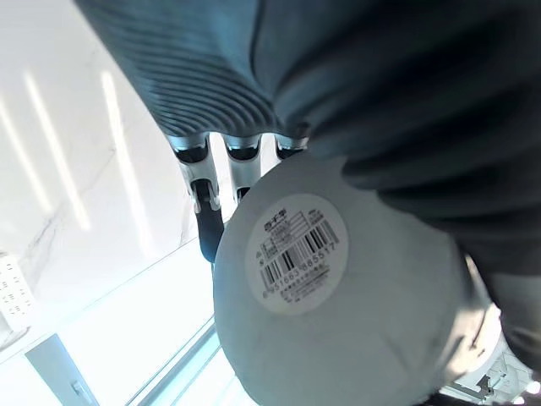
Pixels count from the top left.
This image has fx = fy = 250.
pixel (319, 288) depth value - 9 centimetres
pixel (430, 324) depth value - 7 centimetres
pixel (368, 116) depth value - 5 centimetres
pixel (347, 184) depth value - 8 centimetres
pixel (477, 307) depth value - 8 centimetres
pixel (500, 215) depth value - 6 centimetres
